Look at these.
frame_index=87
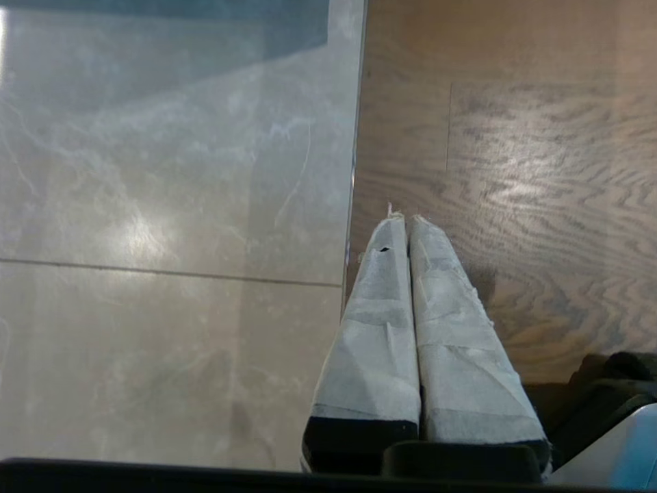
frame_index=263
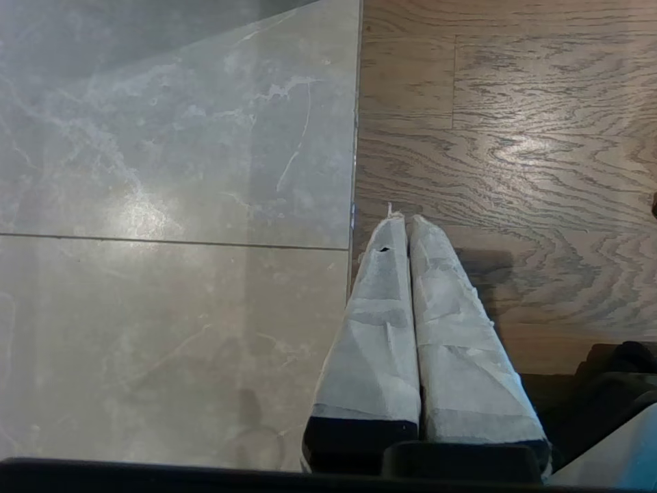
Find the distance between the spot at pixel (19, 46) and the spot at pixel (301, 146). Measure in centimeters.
42.8cm
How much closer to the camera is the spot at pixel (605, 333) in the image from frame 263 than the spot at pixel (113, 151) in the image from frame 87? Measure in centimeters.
9.8cm
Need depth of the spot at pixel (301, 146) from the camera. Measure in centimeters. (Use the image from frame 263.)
61.0cm
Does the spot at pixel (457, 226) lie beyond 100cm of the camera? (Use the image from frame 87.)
no
